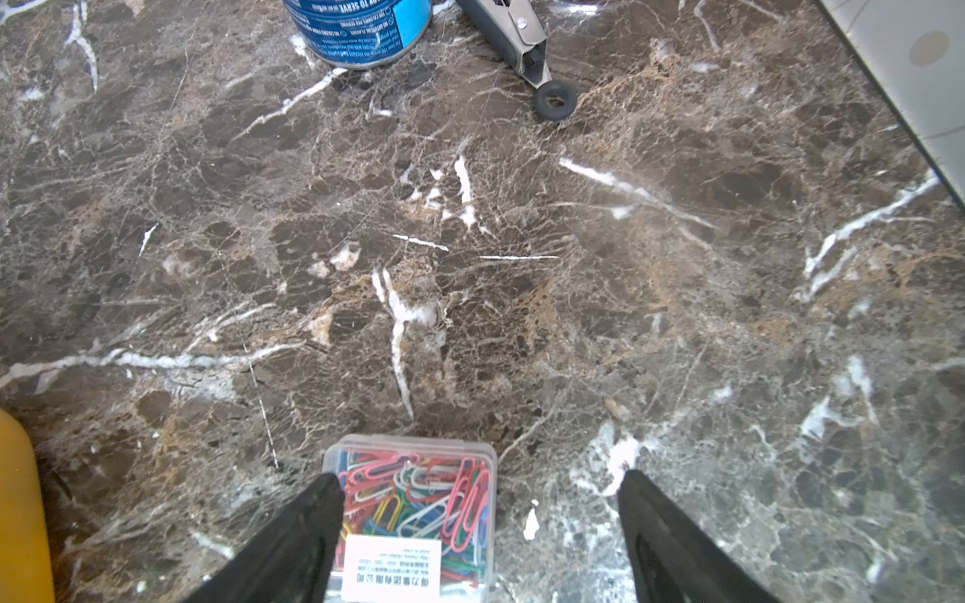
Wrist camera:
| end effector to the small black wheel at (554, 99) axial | 15.4 centimeters |
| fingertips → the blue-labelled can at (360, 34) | 21.4 centimeters |
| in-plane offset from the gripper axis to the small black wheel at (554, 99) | right 3.9 centimeters; up 9.7 centimeters |
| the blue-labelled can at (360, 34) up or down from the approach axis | up |
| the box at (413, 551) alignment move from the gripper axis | left 2.5 centimeters; down 4.4 centimeters |
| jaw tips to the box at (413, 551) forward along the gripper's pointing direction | 0.9 centimeters |
